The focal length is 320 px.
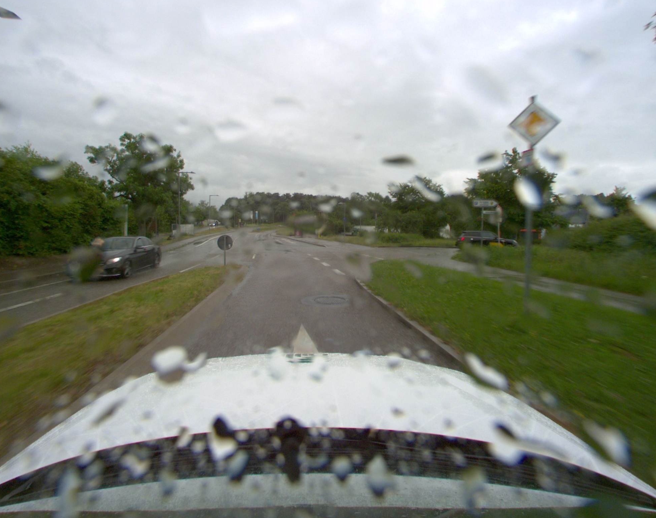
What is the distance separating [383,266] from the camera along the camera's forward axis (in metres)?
11.9

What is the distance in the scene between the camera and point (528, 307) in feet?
17.2

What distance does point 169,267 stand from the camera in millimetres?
13543

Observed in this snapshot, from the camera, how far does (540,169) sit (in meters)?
31.1

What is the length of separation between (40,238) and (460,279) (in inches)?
661

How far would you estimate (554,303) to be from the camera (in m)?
5.25

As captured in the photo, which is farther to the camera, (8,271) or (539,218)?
(539,218)

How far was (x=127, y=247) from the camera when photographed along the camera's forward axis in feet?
35.8

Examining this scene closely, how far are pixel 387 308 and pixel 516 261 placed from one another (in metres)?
7.37

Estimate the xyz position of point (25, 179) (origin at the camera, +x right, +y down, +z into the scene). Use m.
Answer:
(-13.05, -3.35, 12.54)

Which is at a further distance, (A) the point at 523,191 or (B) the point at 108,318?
(A) the point at 523,191

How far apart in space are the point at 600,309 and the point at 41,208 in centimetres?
1770

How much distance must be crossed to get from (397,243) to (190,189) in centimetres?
2732

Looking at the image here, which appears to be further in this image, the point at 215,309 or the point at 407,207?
the point at 407,207

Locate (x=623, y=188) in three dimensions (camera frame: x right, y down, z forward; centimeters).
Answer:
(3114, -753, 3735)

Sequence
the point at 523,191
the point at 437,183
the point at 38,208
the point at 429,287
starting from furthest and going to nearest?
the point at 437,183, the point at 523,191, the point at 38,208, the point at 429,287

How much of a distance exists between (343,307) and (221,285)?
349 centimetres

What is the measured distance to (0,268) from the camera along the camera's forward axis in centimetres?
1076

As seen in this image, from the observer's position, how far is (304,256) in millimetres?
19193

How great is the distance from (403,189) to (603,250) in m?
29.9

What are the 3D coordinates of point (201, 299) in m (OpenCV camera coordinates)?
(-2.65, 0.83, 6.60)

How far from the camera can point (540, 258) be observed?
38.9 feet

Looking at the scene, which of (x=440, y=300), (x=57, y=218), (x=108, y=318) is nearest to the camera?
(x=108, y=318)
